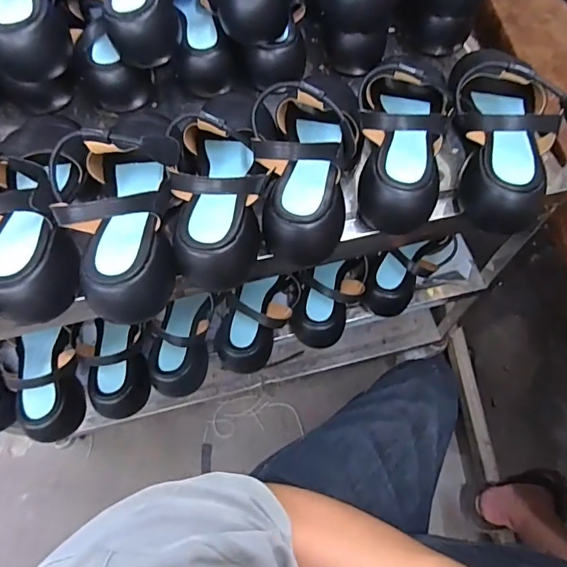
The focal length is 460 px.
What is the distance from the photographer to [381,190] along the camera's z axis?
0.439m

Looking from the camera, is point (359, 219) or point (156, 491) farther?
point (359, 219)

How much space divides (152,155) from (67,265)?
13.4 centimetres

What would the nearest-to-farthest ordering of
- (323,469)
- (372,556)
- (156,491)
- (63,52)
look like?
(156,491) → (372,556) → (63,52) → (323,469)

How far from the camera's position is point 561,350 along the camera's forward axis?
1.124m

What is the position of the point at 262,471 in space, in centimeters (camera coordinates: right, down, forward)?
(-2.5, 21.8, 59.3)

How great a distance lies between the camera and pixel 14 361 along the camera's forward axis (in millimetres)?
707

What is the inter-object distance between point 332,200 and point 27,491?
1022mm

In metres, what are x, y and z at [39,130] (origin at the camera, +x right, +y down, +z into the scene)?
(-0.280, -0.179, 0.521)

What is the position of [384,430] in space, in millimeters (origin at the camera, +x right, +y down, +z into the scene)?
(125, 175, 599)

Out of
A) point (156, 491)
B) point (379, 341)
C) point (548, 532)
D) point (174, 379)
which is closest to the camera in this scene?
point (156, 491)

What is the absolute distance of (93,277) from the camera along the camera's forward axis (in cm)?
39.9

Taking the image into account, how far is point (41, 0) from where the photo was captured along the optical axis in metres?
0.462

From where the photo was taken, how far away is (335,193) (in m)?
0.426

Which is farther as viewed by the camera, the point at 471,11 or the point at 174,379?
the point at 174,379

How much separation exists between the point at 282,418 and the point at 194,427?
19.9cm

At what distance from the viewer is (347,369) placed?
1.100 metres

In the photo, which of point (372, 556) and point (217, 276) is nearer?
point (372, 556)

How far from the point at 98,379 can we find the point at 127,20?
1.483 ft

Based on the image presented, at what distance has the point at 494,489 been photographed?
864mm

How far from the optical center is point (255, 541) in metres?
0.267

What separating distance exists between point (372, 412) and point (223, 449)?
0.567 metres

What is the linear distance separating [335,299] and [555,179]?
31.4 centimetres
